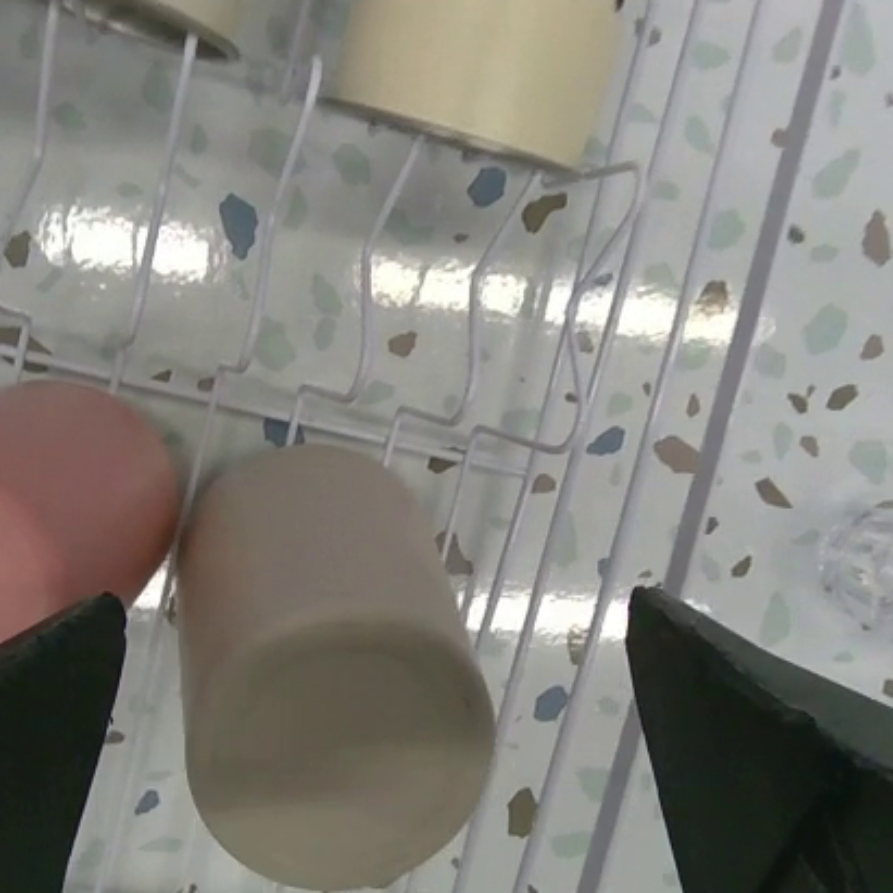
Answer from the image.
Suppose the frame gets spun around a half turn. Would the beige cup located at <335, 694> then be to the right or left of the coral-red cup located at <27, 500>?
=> left
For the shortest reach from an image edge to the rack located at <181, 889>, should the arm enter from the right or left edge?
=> left
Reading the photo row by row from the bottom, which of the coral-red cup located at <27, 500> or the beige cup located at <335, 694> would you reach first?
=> the beige cup
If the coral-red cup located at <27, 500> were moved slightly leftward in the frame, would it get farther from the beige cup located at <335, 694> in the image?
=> yes
